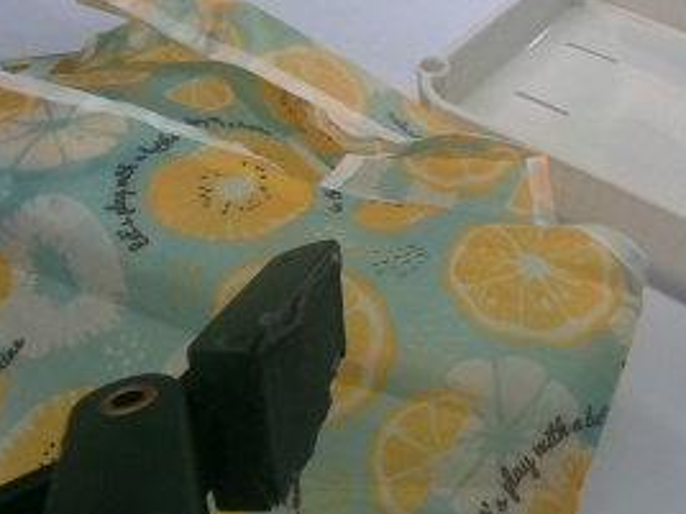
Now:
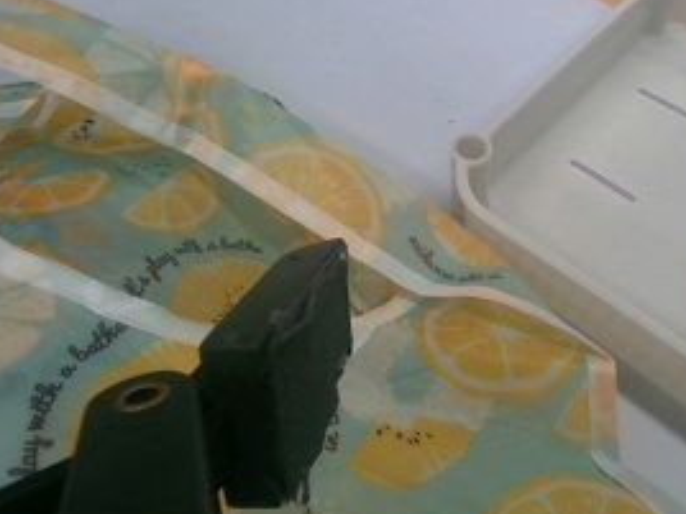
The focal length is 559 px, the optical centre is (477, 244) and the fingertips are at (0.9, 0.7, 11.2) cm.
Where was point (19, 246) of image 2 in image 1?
[94, 94]
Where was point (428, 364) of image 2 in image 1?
[407, 175]
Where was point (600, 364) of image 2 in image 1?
[535, 158]
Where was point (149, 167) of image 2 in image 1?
[180, 72]
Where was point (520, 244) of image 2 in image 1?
[477, 124]
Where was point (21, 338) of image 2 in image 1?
[104, 142]
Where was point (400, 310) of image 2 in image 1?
[383, 156]
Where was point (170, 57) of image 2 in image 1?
out of view
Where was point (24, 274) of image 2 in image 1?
[101, 108]
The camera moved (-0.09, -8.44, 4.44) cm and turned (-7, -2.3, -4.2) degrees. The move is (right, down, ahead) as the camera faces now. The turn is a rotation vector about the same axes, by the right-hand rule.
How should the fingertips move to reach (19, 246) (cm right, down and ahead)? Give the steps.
Same point in image 1: (94, 94)
Lens distortion: small
With the camera's turn undone = (94, 94) rotated by (7, 2.3, 4.2) degrees = (125, -5)
Parallax in y = -5 - 246 = -251 px
Pixels from centre = -5 - 244 = -249 px
Depth = (focal length * move down - pixels from centre * move ahead) / parallax = (559 * (-8.44) - (-249) * 4.44) / (-251) = (-4717.96 - (-1105.56)) / (-251) = -3612.4 / (-251) = 14.4 cm
Right of the camera: about -12.0 cm
Down from the camera: about 0.1 cm
Offset = (right, down, depth) - fingertips = (-12.0, 0.1, 14.4) - (0.9, 0.7, 11.2) = (-12.9, -0.6, 3.2) cm
Is that point where the fingertips would close? no
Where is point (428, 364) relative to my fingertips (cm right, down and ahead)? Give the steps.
Same point in image 1: (407, 175)
Lens distortion: small
With the camera's turn undone = (407, 175) rotated by (7, 2.3, 4.2) degrees = (436, 100)
Parallax in y = 100 - 364 = -264 px
Pixels from centre = 100 - 244 = -144 px
Depth = (focal length * move down - pixels from centre * move ahead) / parallax = (559 * (-8.44) - (-144) * 4.44) / (-264) = (-4717.96 - (-639.36)) / (-264) = -4078.6 / (-264) = 15.4 cm
Right of the camera = (x - centre x) * depth / focal length = (428 - 477) * 15.4 / 559 = -1.3 cm
Down from the camera = (y - centre y) * depth / focal length = (364 - 244) * 15.4 / 559 = 3.3 cm
Offset = (right, down, depth) - fingertips = (-1.3, 3.3, 15.4) - (0.9, 0.7, 11.2) = (-2.2, 2.6, 4.2) cm
Is that point where the fingertips would close? no
